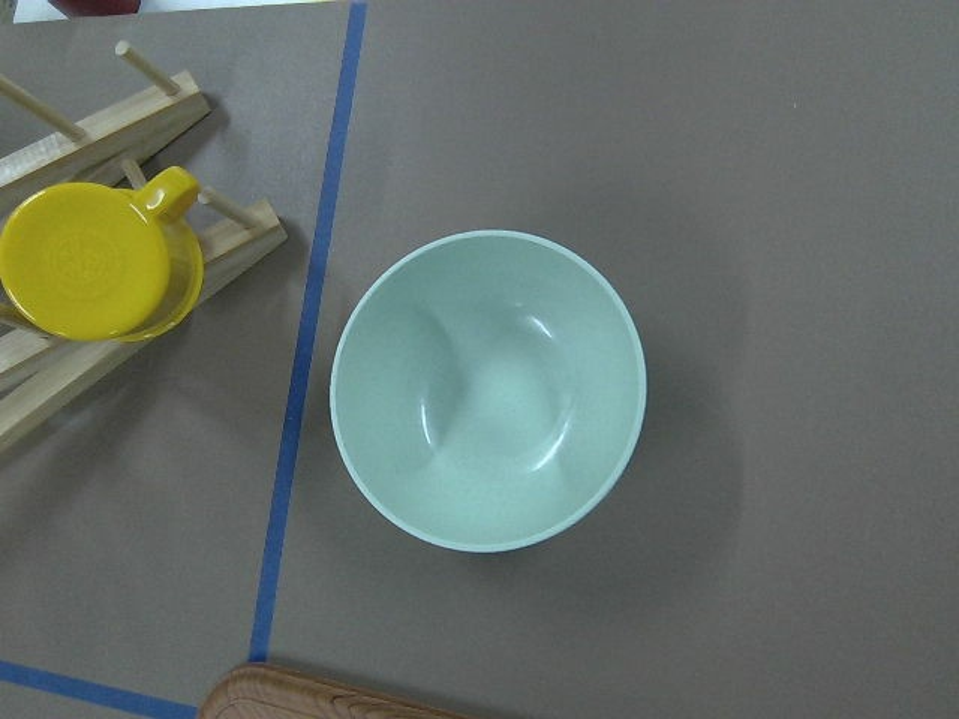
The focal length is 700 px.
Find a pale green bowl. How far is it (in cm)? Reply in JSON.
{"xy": [487, 390], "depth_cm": 34.2}
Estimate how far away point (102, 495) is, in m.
0.387
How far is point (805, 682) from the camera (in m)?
0.294
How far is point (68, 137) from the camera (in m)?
0.382
